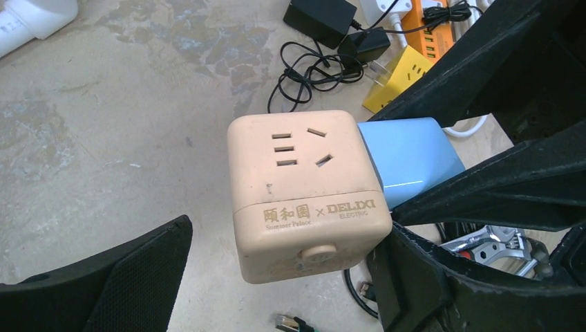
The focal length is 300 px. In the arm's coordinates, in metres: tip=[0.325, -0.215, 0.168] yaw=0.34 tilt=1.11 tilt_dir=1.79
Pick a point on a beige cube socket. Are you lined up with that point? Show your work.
Beige cube socket: pixel (312, 216)
Where the gripper would land if it went straight down: (281, 217)
Gap right in the picture: about 0.001 m
Gap up in the picture: about -0.004 m
Picture right, in the arm's axes = (cos(yaw), sin(yaw)) = (cos(0.34), sin(0.34)) = (0.943, 0.333)
Picture up, in the arm's axes = (-sin(yaw), cos(yaw)) = (-0.333, 0.943)
Move = gap right * picture right + gap up * picture up = 0.001 * (0.943, 0.333) + (-0.004) * (-0.333, 0.943) = (0.002, -0.003) m
Goal = tip + move = (0.325, -0.215) + (0.002, -0.003) = (0.327, -0.218) m
Length of the move = sqrt(0.002^2 + (-0.003)^2) = 0.004 m
Lined up (within 0.02 m)? 0.004 < 0.02, so yes
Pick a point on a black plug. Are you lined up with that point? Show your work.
Black plug: pixel (365, 45)
Where the gripper would land if it went straight down: (281, 217)
Gap right in the picture: about 0.113 m
Gap up in the picture: about 0.201 m
Picture right, in the arm's axes = (cos(yaw), sin(yaw)) = (cos(0.34), sin(0.34)) = (0.943, 0.333)
Picture up, in the arm's axes = (-sin(yaw), cos(yaw)) = (-0.333, 0.943)
Move = gap right * picture right + gap up * picture up = 0.113 * (0.943, 0.333) + 0.201 * (-0.333, 0.943) = (0.040, 0.227) m
Goal = tip + move = (0.325, -0.215) + (0.040, 0.227) = (0.365, 0.012) m
Length of the move = sqrt(0.040^2 + 0.227^2) = 0.230 m
Lined up (within 0.02 m)? 0.230 >= 0.02, so no
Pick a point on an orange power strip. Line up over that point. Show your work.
Orange power strip: pixel (432, 43)
Where the gripper would land if it went straight down: (281, 217)
Gap right in the picture: about 0.206 m
Gap up in the picture: about 0.224 m
Picture right, in the arm's axes = (cos(yaw), sin(yaw)) = (cos(0.34), sin(0.34)) = (0.943, 0.333)
Picture up, in the arm's axes = (-sin(yaw), cos(yaw)) = (-0.333, 0.943)
Move = gap right * picture right + gap up * picture up = 0.206 * (0.943, 0.333) + 0.224 * (-0.333, 0.943) = (0.120, 0.280) m
Goal = tip + move = (0.325, -0.215) + (0.120, 0.280) = (0.445, 0.065) m
Length of the move = sqrt(0.120^2 + 0.280^2) = 0.305 m
Lined up before the move (within 0.02 m)? 0.305 >= 0.02, so no
